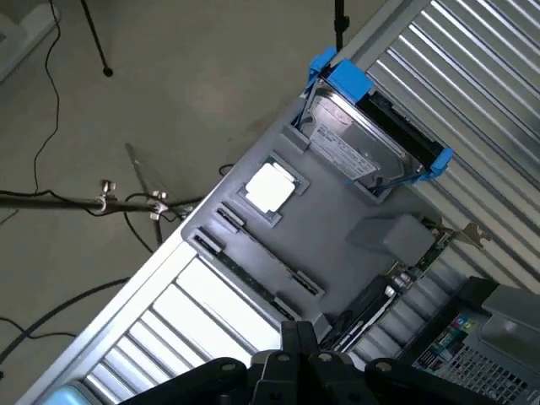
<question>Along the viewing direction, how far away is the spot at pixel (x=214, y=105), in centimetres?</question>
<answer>Approximately 125 centimetres.</answer>
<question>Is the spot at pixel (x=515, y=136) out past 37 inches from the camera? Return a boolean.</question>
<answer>False</answer>
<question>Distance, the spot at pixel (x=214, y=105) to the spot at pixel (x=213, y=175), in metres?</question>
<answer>Looks like 0.27 metres.</answer>
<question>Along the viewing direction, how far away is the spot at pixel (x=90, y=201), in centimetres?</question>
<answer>51 centimetres.</answer>
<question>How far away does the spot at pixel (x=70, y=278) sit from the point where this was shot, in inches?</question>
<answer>Approximately 47 inches.</answer>
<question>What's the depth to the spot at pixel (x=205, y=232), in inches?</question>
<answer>I'd estimate 14 inches.</answer>
